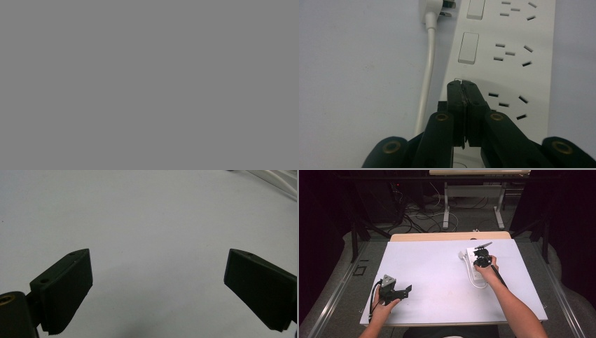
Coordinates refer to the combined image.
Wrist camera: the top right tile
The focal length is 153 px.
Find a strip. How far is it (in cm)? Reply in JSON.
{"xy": [523, 34], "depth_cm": 13.2}
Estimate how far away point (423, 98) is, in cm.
13.4
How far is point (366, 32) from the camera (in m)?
0.180
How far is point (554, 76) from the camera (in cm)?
14.6
